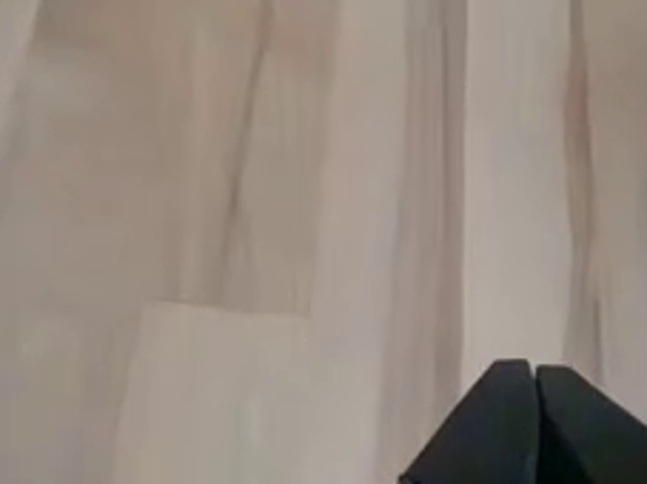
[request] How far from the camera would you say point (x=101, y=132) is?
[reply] From the viewpoint of this photo, point (x=101, y=132) is 28.8cm away.
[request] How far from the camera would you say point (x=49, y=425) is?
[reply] From the viewpoint of this photo, point (x=49, y=425) is 24.9cm away.
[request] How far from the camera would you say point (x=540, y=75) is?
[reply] From the viewpoint of this photo, point (x=540, y=75) is 33.0cm away.
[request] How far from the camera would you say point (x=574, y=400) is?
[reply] From the viewpoint of this photo, point (x=574, y=400) is 9.0cm away.
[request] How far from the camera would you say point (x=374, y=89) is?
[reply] From the viewpoint of this photo, point (x=374, y=89) is 31.3cm away.
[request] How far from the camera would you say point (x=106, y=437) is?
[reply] From the viewpoint of this photo, point (x=106, y=437) is 25.0cm away.
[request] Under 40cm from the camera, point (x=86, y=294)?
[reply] Yes
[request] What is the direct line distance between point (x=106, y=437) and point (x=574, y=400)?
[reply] The real-world distance between point (x=106, y=437) and point (x=574, y=400) is approximately 18.3cm.
